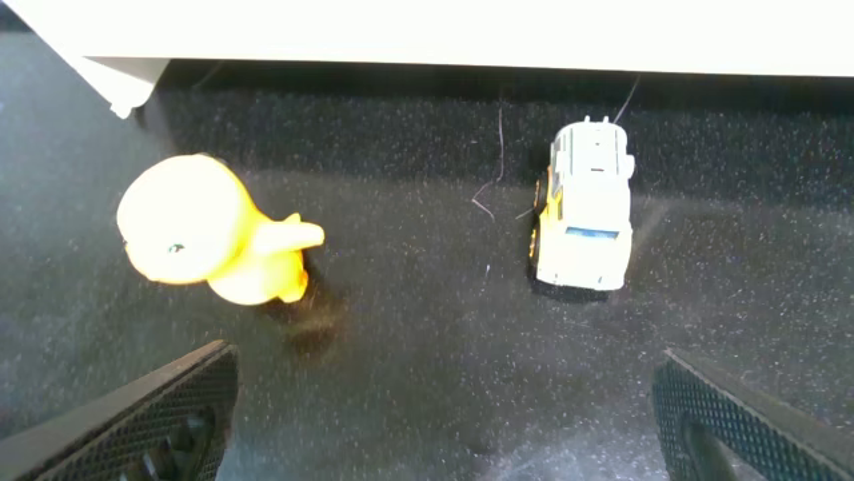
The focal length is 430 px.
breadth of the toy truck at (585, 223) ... 0.05 meters.
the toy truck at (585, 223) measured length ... 0.11 meters.
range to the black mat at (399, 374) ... 0.29 meters.
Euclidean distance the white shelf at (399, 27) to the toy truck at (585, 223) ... 0.18 meters.
